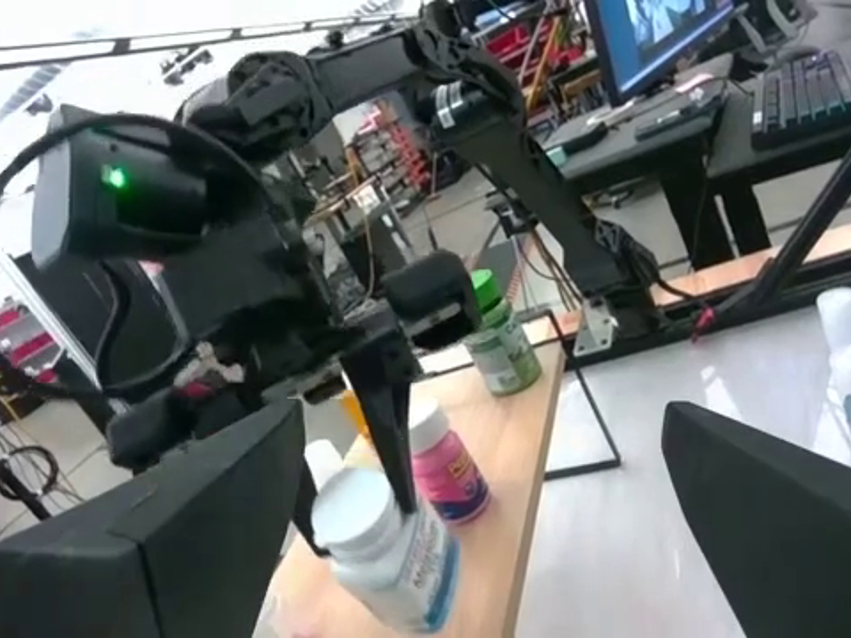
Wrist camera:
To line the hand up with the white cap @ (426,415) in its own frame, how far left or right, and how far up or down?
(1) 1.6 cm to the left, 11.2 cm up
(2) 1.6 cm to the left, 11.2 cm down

(2)

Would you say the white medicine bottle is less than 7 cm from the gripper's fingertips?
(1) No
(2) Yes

(1)

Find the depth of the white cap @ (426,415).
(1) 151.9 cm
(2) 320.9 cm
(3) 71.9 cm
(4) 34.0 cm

(4)

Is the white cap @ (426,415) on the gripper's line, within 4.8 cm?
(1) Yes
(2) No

(2)

